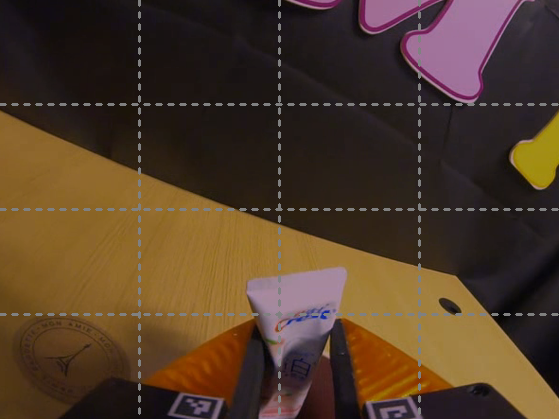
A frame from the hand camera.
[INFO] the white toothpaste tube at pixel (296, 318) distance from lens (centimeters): 12.0
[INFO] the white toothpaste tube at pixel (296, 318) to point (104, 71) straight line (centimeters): 40.1
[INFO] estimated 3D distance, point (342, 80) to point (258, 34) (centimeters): 11.9
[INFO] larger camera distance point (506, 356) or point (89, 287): point (506, 356)
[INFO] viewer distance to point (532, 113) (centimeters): 34.0
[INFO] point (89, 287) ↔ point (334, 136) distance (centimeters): 34.0
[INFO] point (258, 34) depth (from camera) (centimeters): 29.0
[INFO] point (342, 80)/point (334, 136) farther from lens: point (334, 136)
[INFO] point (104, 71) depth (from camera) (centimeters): 31.4
